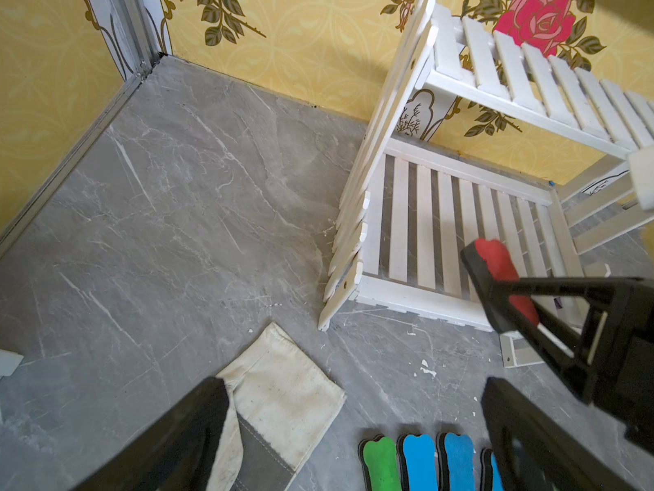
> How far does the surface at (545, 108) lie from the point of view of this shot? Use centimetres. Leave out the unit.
19.1
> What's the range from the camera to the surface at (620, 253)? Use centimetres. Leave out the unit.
56.0
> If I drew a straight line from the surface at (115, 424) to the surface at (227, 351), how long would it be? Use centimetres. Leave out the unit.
11.1
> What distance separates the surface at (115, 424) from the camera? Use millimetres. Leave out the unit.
292
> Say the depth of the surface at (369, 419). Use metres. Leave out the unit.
0.332
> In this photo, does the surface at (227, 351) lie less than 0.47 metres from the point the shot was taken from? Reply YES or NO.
YES
